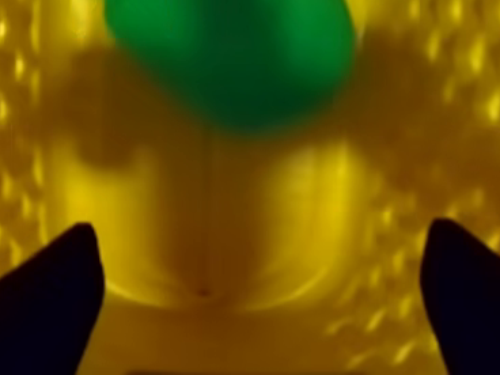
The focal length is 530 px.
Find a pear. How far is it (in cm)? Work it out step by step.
Position in the image: (233, 34)
Opposite edges: (131, 56), (350, 15)
Size in the image = √((350 − 131)² + (56 − 15)²) = 223 px
Actual size ≈ 8.4 cm
Distance = focal length × actual size ÷ size in the image = 530 × 8.4 ÷ 223 = 20.0 cm
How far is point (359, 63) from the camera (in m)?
0.205
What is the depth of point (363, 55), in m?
0.204
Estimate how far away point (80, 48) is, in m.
0.184
